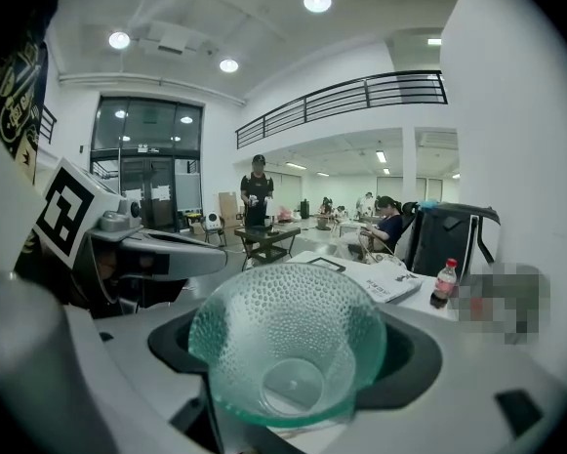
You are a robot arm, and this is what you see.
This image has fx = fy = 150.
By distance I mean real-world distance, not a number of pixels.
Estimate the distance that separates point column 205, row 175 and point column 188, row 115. 2.30 m
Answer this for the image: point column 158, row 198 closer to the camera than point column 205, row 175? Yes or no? yes
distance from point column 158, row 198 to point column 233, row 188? 2.64 m
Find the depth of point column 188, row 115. 3.93 m
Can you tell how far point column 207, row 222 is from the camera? 2.92 m
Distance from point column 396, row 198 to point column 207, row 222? 6.64 m
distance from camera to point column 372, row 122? 2.13 m
